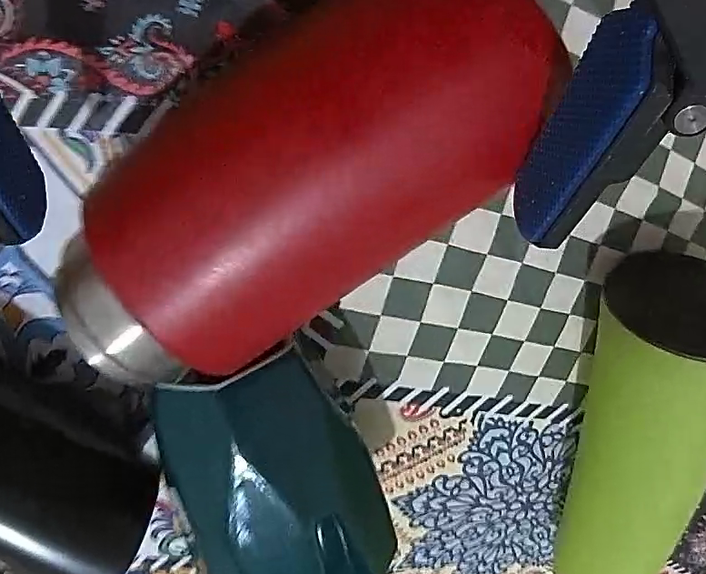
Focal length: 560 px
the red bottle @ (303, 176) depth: 4.1 inches
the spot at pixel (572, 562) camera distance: 9.1 inches
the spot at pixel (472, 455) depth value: 9.2 inches
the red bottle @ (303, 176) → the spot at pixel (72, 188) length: 3.4 inches
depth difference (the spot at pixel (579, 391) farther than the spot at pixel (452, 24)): 5.0 inches
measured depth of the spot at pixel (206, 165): 4.2 inches
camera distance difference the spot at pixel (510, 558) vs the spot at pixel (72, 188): 5.2 inches
